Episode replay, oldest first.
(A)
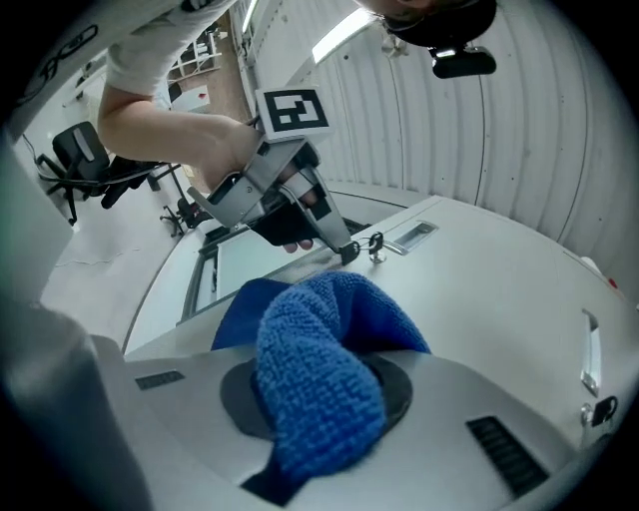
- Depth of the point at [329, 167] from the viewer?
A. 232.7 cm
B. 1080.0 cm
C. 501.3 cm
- A.
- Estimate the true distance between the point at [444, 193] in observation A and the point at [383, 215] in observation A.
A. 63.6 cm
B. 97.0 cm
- A.
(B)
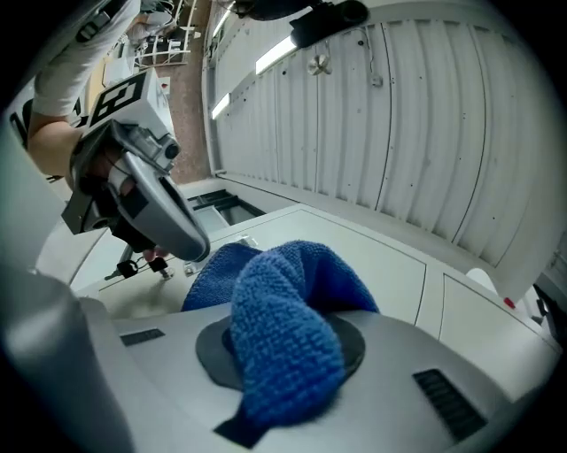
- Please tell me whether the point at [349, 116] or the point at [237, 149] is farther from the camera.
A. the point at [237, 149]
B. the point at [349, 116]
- A.
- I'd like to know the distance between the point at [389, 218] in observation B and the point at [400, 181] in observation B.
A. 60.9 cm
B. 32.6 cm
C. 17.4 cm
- B.
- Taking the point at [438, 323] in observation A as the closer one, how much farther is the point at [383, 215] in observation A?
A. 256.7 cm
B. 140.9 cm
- B.
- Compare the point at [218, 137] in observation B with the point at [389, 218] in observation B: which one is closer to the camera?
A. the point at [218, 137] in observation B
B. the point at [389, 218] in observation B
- B.
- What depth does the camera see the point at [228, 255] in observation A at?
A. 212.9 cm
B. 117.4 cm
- A.
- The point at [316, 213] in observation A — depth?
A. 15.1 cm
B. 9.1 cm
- A.
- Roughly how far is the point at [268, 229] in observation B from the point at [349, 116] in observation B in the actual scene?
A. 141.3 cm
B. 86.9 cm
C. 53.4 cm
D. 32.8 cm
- A.
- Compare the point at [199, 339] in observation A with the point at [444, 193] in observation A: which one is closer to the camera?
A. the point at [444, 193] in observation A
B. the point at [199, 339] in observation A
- B.
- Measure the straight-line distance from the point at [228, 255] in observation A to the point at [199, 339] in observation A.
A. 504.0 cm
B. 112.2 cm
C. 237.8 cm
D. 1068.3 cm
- C.
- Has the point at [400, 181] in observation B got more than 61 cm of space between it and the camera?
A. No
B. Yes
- B.
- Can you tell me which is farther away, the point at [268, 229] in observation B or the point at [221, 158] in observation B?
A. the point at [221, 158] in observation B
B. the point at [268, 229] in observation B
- A.
